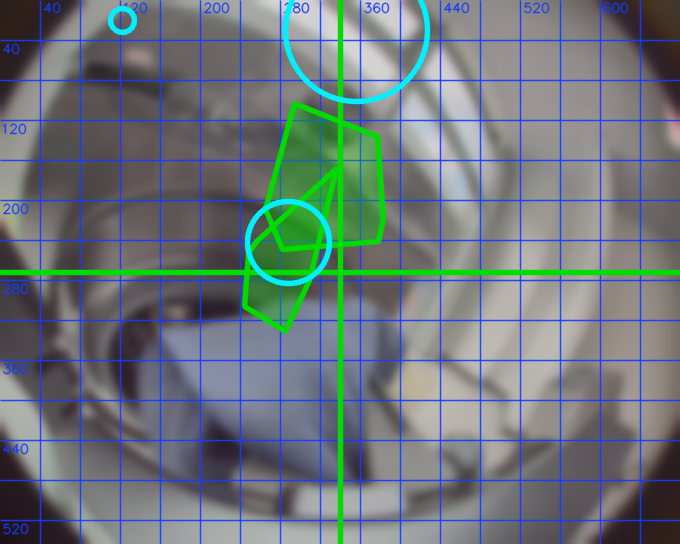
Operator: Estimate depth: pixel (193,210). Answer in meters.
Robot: About 0.116 m
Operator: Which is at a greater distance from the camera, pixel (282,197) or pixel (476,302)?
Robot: Pixel (476,302)
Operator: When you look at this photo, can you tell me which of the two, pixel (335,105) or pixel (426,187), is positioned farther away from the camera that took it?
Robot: Pixel (426,187)
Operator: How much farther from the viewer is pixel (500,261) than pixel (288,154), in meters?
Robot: About 1.568 m
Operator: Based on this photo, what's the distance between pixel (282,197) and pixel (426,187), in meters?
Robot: About 0.190 m
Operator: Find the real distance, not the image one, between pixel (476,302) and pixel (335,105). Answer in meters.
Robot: About 2.427 m
